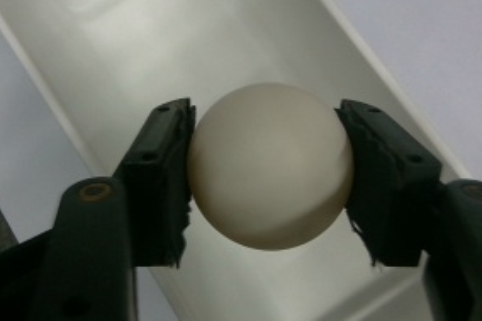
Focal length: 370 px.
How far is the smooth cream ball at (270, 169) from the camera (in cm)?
9.2
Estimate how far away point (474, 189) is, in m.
0.069
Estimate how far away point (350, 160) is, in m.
0.089
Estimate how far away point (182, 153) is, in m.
0.090
